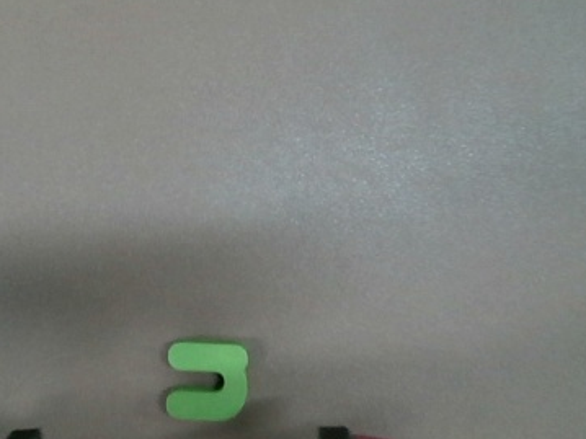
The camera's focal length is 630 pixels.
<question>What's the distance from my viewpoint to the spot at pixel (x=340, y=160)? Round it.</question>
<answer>20 cm.</answer>
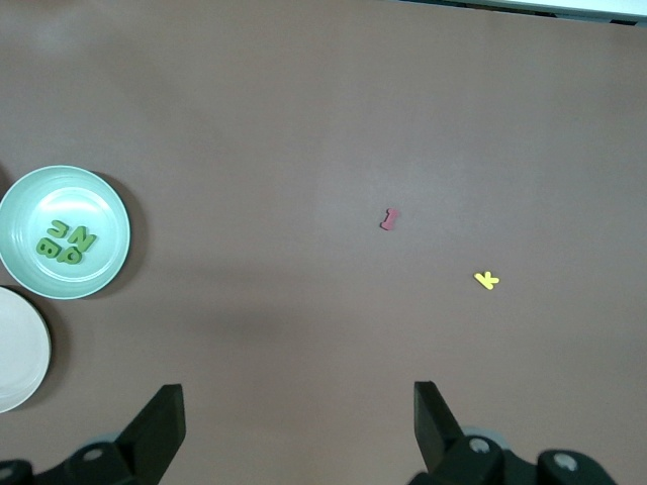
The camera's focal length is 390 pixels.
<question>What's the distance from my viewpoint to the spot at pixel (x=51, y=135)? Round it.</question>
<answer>59 cm.</answer>
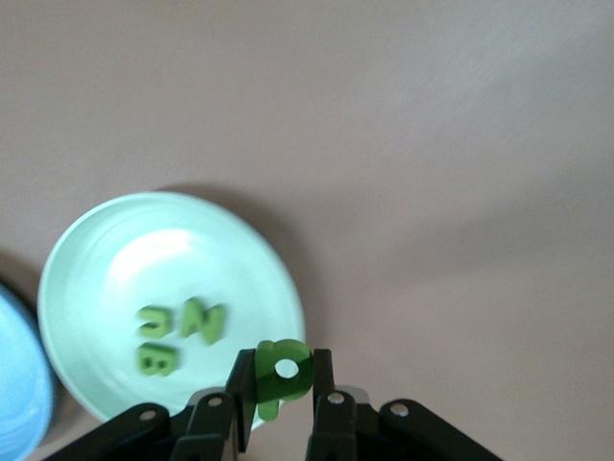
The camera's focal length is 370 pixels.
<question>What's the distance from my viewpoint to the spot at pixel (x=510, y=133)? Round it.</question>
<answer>24 cm.</answer>
